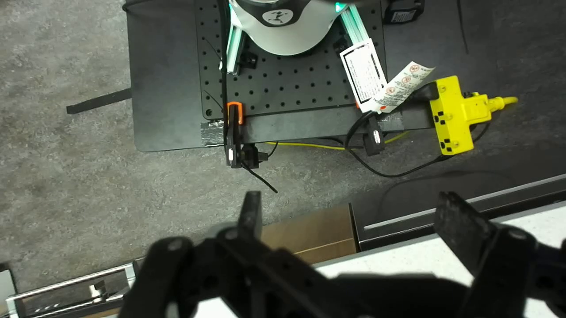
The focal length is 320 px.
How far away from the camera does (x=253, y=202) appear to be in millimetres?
141

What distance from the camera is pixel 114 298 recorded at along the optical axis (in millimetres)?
740

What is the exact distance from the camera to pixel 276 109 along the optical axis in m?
0.526

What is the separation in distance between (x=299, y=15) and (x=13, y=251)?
194.9 cm

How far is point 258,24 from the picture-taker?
0.423 m

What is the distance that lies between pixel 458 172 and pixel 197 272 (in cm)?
127.8

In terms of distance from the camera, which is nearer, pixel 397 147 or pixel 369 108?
pixel 369 108

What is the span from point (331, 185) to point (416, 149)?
34.7 centimetres

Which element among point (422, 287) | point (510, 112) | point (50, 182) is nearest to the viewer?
point (422, 287)

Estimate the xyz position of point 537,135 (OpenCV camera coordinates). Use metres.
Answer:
(0.896, -0.085, 1.152)

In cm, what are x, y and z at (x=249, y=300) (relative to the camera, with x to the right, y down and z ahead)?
(-1.1, 4.5, 10.3)

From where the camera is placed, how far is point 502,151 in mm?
1172

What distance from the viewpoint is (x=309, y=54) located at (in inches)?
20.35

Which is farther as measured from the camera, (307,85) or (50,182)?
(50,182)

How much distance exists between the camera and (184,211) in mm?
1436

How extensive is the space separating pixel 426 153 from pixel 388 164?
0.141 m

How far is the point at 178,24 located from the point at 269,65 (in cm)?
17.7

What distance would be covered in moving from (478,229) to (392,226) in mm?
486

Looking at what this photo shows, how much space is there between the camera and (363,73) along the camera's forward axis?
0.456 metres

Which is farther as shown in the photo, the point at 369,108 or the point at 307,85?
the point at 307,85

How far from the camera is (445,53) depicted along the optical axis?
19.09 inches

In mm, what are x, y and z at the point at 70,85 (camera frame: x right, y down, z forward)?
(-1042, -357, 1582)

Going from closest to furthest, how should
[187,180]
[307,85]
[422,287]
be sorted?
[422,287] → [307,85] → [187,180]
